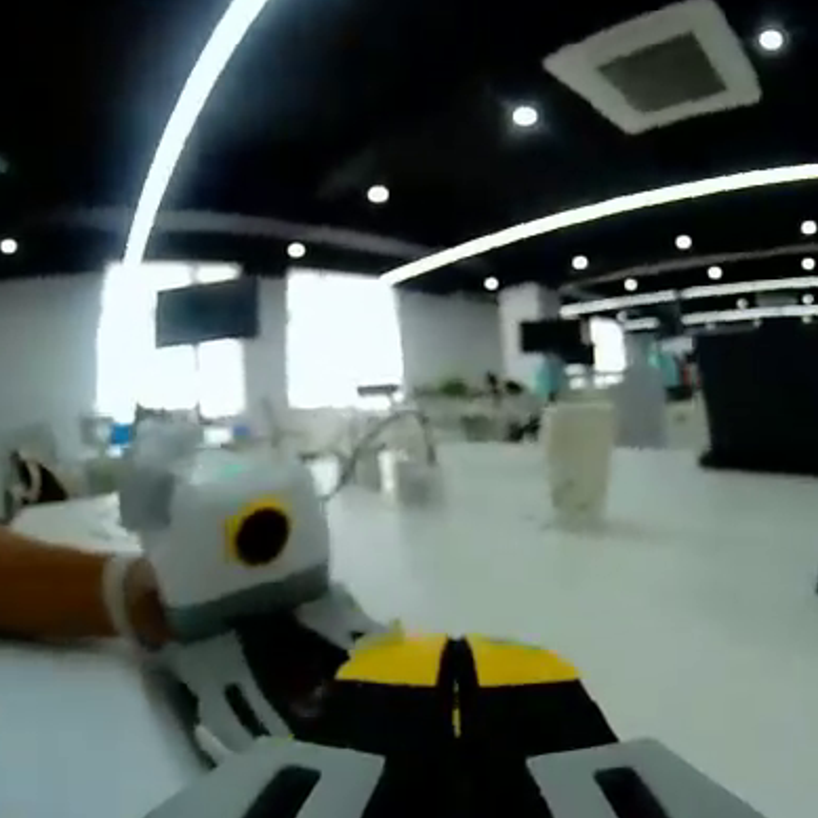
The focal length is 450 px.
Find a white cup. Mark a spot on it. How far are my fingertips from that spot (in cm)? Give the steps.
Where the fingertips would meet: at (487, 614), depth ≈ 12.8 cm
White cup: at (575, 427), depth ≈ 42.1 cm
Ahead = object depth − fingertip depth = 42.1 − 12.8 = 29.3 cm
Right of the fingertips ≈ 10.9 cm
Down from the fingertips ≈ -6.0 cm
Distance = √(ahead² + right² + down²) = √(29.3² + 10.9² + (-6.0)²) = 31.8 cm
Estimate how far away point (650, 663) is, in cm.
19.6
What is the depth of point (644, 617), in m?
0.247
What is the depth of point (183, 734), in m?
0.145
